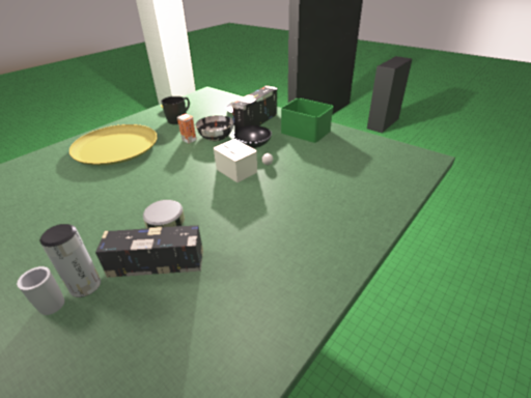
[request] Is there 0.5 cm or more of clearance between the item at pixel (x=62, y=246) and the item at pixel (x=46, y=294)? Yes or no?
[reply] Yes.
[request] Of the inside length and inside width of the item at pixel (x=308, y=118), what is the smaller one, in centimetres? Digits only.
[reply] 10.3
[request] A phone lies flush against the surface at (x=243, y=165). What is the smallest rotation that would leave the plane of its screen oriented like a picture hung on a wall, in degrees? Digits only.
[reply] 0
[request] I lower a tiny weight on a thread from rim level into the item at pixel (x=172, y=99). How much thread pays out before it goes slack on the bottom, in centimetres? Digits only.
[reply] 7.4
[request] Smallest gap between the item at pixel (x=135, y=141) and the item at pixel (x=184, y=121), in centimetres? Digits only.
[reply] 7.3
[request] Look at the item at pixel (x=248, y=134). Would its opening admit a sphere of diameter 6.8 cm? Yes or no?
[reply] Yes.
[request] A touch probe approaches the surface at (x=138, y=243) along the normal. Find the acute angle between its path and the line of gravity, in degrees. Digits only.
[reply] 0
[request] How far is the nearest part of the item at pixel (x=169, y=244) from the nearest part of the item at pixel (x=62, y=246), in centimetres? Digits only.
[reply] 1.0
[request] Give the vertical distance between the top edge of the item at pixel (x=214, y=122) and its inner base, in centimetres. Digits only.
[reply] 4.5
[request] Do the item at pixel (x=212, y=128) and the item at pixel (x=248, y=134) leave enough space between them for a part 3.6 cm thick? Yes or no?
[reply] No.
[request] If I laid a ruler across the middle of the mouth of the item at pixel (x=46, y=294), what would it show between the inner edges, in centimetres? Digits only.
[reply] 3.9
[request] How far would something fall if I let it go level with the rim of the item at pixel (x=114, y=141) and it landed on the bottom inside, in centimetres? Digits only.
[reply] 1.9
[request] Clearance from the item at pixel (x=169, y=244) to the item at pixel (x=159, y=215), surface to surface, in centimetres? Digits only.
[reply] 5.2
